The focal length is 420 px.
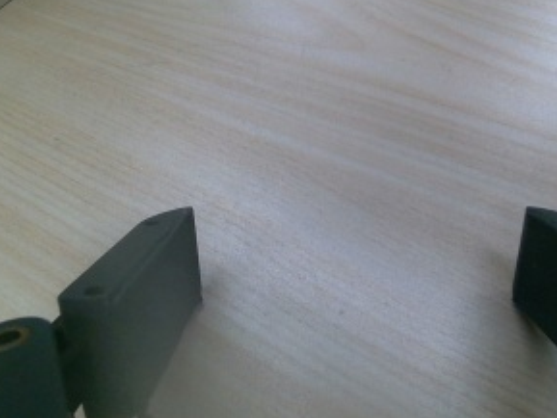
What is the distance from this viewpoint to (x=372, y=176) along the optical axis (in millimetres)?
117

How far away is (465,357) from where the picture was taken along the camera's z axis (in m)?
0.092

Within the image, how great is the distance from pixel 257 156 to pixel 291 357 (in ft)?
0.189

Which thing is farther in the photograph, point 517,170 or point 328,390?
point 517,170

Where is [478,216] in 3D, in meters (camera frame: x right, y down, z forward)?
(0.054, 0.002, 0.109)

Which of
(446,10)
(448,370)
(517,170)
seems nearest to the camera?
(448,370)

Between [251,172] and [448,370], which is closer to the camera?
[448,370]

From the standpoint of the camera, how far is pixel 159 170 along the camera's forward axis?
125mm

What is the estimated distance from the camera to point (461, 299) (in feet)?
0.323

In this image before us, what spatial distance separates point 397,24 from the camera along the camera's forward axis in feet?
0.484

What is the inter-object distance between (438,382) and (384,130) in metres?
0.072

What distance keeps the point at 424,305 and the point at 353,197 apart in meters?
0.034

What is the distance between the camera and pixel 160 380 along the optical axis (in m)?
0.097

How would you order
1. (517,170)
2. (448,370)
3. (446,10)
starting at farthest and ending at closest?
(446,10) > (517,170) > (448,370)

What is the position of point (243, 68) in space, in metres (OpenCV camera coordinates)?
(-0.011, -0.047, 0.142)

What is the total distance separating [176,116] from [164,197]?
0.029 metres

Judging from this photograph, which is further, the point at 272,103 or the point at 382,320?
the point at 272,103

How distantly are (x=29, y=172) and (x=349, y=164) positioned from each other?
9.3 centimetres

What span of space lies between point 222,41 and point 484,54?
91 millimetres

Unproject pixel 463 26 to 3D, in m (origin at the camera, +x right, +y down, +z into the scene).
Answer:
(0.067, -0.066, 0.144)

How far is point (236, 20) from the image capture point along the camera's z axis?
0.155 metres

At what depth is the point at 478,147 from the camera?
11.9cm

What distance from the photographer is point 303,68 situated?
0.140 meters
